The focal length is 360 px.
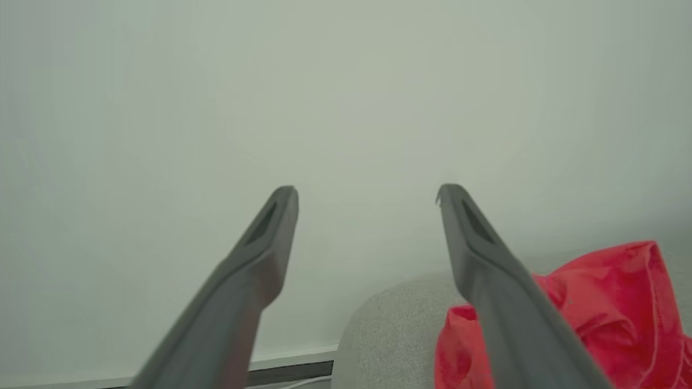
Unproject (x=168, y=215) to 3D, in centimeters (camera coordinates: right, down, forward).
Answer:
(-20.9, 2.4, 43.9)

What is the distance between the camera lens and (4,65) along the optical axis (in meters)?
0.352

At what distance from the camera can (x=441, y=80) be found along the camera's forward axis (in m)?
0.378

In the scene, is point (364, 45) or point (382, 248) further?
point (382, 248)

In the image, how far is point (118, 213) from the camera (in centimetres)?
43.2

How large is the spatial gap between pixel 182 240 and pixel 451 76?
0.373 m

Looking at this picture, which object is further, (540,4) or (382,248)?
(382,248)

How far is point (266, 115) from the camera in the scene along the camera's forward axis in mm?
386

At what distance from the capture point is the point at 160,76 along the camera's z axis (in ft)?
1.178

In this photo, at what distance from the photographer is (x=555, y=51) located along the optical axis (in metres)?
0.374

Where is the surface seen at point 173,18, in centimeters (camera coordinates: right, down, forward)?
(-16.4, -16.8, 33.7)

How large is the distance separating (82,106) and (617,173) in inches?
24.60

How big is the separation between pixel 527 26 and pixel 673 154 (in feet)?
0.891

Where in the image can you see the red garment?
[611,315]

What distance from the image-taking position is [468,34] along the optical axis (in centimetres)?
36.0

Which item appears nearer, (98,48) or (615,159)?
(98,48)

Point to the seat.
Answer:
(387, 345)

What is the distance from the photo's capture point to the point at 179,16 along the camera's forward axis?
1.102 ft

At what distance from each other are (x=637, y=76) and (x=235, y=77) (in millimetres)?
450
